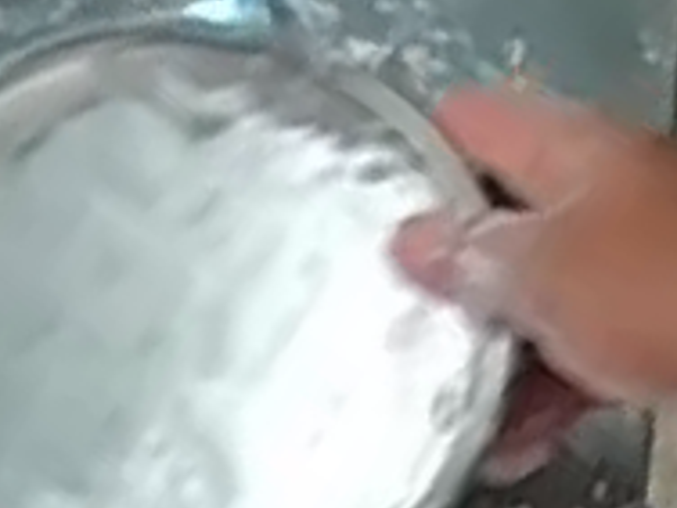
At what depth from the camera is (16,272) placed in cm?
59.1

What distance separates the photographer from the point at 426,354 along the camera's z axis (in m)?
0.572

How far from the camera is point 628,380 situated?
49.9cm

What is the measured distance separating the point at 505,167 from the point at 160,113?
4.18 inches

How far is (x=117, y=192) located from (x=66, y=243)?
2.1 centimetres

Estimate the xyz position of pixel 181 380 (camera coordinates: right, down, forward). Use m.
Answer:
(-0.045, 0.036, 0.608)

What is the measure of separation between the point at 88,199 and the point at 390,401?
4.23 inches

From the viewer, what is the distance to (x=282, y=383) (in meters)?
0.592

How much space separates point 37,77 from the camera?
0.565 metres

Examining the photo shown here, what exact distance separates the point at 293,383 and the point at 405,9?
0.156 meters

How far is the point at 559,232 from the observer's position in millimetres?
510

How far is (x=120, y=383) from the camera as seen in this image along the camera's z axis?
0.602 metres

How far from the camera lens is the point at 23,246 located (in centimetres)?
59.3

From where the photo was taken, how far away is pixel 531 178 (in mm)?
538

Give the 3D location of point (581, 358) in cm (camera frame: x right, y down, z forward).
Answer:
(5.8, 2.5, 50.5)

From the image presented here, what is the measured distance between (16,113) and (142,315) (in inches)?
2.94

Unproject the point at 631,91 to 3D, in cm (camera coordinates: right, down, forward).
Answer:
(9.5, -5.3, 68.6)
